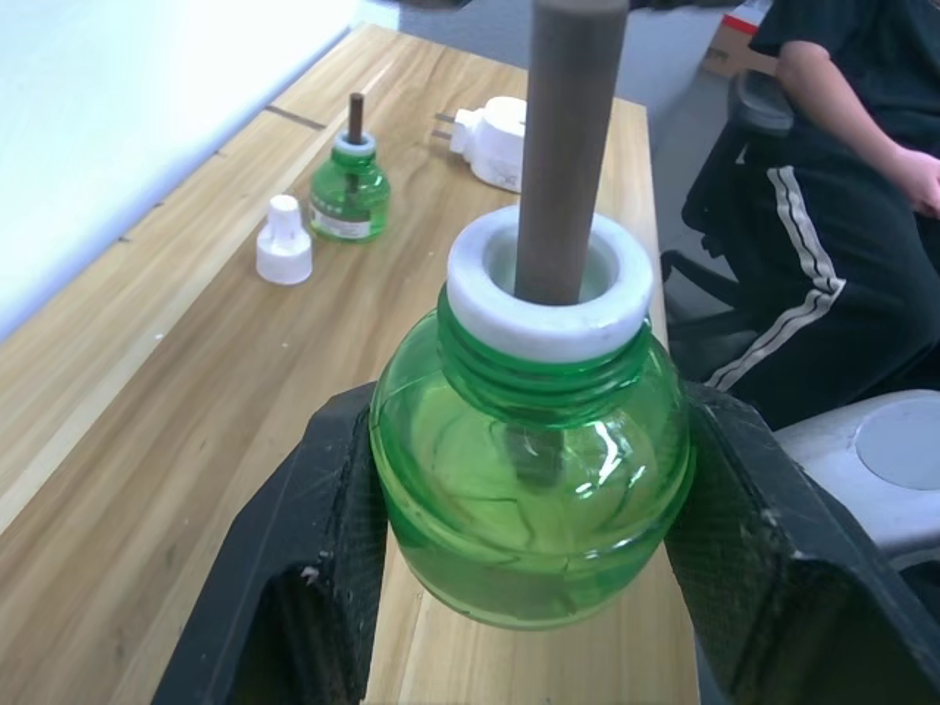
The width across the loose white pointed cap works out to 0.02 metres.
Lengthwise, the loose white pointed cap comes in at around 0.04 metres.
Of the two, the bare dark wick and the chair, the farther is the chair.
